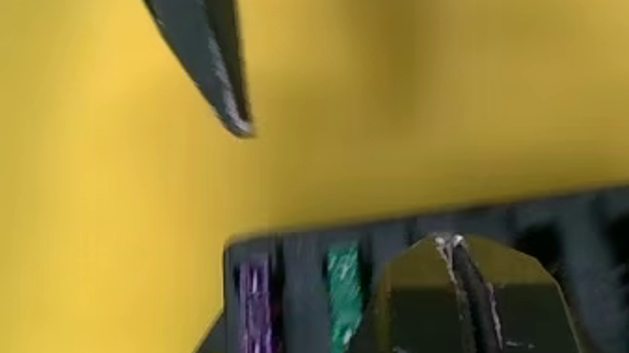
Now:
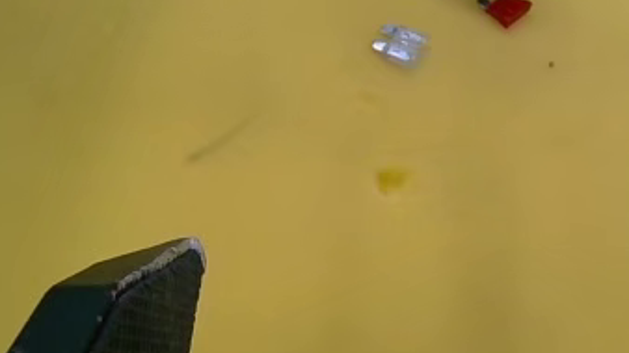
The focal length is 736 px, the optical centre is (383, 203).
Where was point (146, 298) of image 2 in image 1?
on the gripper
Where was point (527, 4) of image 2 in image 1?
out of view
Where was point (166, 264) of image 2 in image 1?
on the gripper
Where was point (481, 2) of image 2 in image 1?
out of view
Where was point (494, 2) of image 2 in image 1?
out of view
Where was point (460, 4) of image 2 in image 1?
out of view
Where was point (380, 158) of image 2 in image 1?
out of view
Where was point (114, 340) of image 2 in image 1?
on the gripper
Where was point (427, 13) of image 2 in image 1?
out of view
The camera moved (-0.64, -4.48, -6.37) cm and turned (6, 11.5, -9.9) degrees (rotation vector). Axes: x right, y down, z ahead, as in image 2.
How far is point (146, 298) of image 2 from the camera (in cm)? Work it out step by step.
Match in image 1: it moves with the camera, so can't triangulate
Depth ≈ 8.1 cm
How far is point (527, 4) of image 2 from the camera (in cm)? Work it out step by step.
Match in image 1: out of view, so can't triangulate
Depth ≈ 32.0 cm
